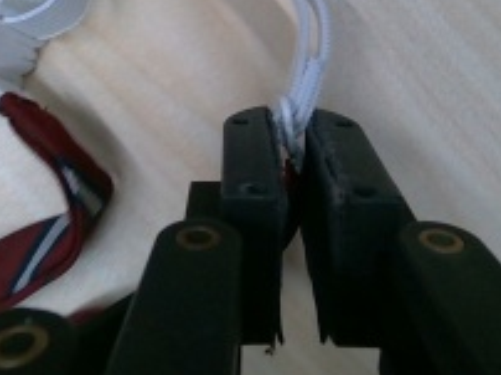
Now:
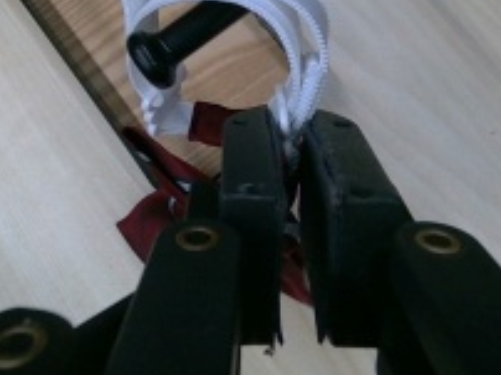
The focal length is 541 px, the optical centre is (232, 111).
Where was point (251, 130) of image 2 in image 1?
on the gripper
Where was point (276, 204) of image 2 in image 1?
on the gripper
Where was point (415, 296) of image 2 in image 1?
on the gripper
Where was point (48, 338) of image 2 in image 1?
on the gripper
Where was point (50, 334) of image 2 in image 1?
on the gripper
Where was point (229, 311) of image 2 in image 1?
on the gripper
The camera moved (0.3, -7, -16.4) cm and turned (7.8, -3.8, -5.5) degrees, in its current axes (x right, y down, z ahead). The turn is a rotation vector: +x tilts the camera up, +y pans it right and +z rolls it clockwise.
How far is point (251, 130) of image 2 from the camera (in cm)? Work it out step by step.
Same point in image 1: it moves with the camera, so can't triangulate
Depth by eye ~ 9.6 cm
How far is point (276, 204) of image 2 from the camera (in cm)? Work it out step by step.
Same point in image 1: it moves with the camera, so can't triangulate
Depth by eye ~ 7.5 cm
